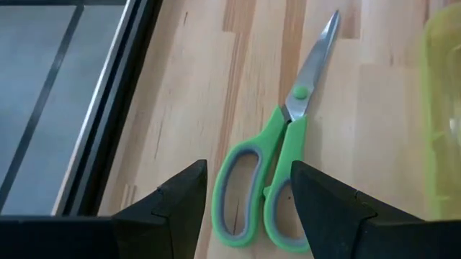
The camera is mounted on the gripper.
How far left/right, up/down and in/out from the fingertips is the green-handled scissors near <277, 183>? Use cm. Right by 1.8 centimetres, down by 2.5 centimetres and forward by 3.0 centimetres
